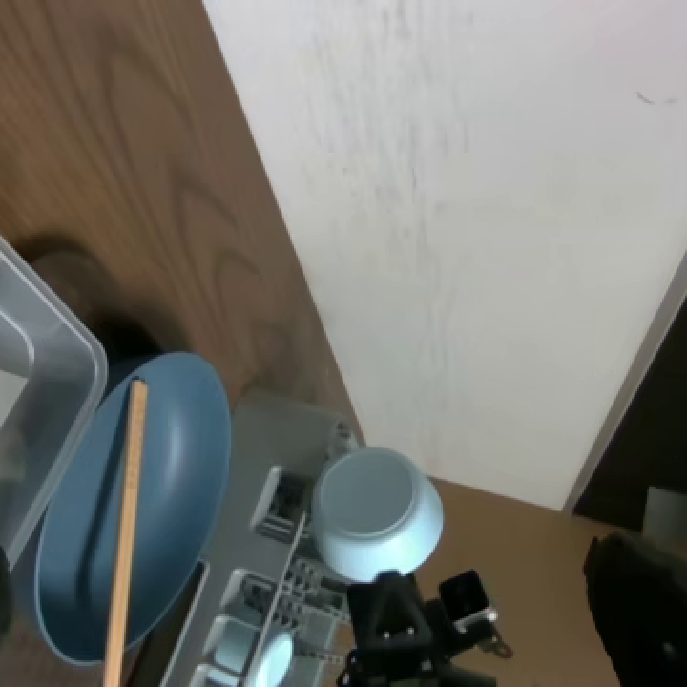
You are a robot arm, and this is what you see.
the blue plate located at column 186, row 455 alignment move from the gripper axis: left by 8.5cm / down by 22.0cm
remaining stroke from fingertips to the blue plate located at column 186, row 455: 32.8cm
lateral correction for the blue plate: left by 8.5cm
